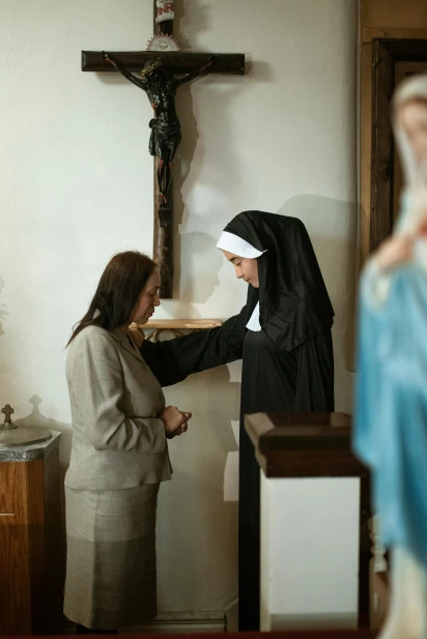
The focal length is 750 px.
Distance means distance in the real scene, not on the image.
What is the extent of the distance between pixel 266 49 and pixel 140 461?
2.08m

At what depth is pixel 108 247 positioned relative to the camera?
3679 millimetres

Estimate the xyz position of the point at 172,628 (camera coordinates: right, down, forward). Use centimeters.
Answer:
(-20, 154, 376)

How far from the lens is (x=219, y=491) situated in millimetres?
3770

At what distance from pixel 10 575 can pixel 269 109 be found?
2.47 meters

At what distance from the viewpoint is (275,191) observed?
12.0 ft

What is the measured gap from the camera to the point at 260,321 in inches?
123

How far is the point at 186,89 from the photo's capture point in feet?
11.9

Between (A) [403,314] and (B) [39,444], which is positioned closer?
(A) [403,314]

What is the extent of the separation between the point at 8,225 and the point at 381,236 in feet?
6.07

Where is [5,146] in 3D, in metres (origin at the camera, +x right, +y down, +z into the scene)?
(-1.02, -0.85, 3.64)

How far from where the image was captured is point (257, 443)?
192 centimetres

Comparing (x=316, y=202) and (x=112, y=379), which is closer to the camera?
(x=112, y=379)

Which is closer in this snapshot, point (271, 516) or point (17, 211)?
point (271, 516)

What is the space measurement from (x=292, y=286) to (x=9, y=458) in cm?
142

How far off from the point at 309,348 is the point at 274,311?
216 mm

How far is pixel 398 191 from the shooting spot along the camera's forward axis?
3756 millimetres

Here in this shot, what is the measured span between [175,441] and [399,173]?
5.77 ft

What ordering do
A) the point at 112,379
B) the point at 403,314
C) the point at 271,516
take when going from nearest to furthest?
the point at 403,314
the point at 271,516
the point at 112,379

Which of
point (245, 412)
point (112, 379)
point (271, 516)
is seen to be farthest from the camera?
point (245, 412)

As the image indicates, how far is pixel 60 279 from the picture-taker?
368 centimetres

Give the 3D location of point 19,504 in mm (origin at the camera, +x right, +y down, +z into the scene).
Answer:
(-845, 806, 3265)

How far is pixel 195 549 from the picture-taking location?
378 cm
